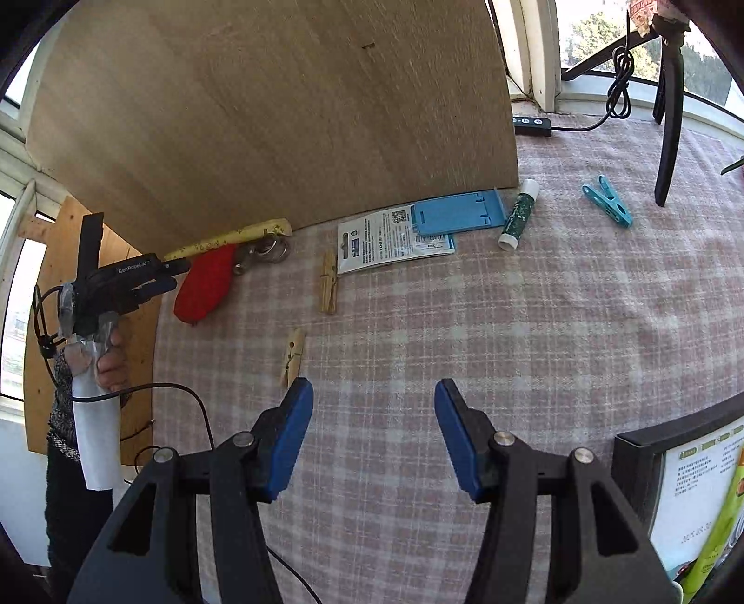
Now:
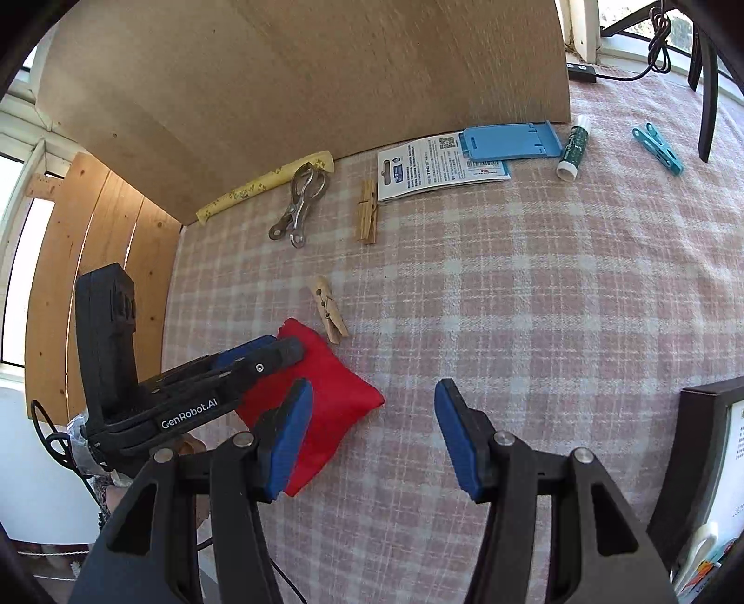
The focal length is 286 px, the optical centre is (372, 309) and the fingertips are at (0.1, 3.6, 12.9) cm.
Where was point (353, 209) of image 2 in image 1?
[316, 279]
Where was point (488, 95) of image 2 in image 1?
[437, 167]
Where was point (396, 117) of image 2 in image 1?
[353, 191]
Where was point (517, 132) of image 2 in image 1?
[464, 203]
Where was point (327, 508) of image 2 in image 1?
[304, 534]
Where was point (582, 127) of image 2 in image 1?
[528, 193]
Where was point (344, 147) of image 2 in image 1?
[307, 216]
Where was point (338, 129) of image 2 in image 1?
[300, 203]
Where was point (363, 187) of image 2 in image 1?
[324, 259]
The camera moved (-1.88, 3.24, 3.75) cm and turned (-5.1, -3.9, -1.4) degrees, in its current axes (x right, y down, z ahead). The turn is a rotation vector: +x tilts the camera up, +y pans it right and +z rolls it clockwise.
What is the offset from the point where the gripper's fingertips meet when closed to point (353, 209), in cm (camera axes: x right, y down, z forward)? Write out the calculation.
Match in image 1: (316, 279)
Lens distortion: too large to triangulate
Depth ~ 24.4 cm
Right of the camera ~ -1.7 cm
Down from the camera ~ -9.0 cm
Offset = (right, down, depth) - fingertips = (-1.7, -9.0, 24.4) - (0.1, 3.6, 12.9) = (-1.8, -12.6, 11.5) cm
Is that point where the fingertips would close? no
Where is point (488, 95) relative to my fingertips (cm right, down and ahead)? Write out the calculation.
Match in image 1: (437, 167)
Lens distortion: too large to triangulate
Depth ~ 15.5 cm
Right of the camera ~ 8.6 cm
Down from the camera ~ -16.1 cm
Offset = (right, down, depth) - fingertips = (8.6, -16.1, 15.5) - (0.1, 3.6, 12.9) = (8.5, -19.7, 2.6) cm
Is that point where the fingertips would close? no
